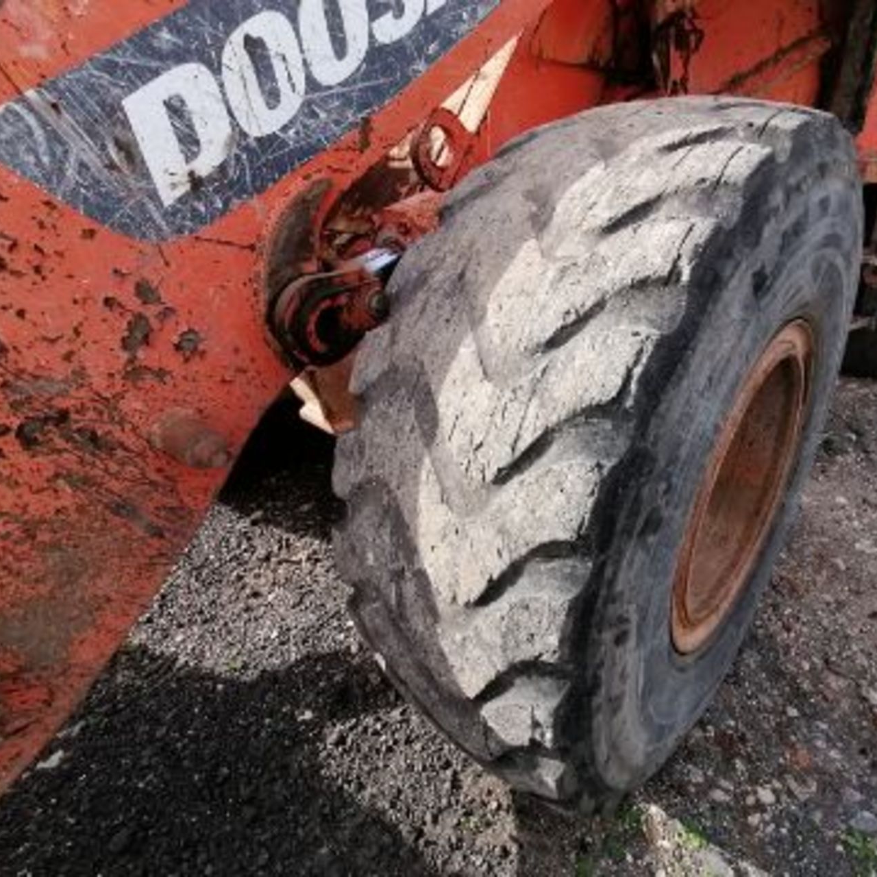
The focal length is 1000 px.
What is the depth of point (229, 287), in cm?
158.8
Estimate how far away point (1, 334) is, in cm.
138.1
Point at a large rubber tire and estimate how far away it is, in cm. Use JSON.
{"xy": [582, 423], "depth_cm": 155.0}
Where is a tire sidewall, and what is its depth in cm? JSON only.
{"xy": [685, 450], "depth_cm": 166.1}
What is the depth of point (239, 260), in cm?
159.0
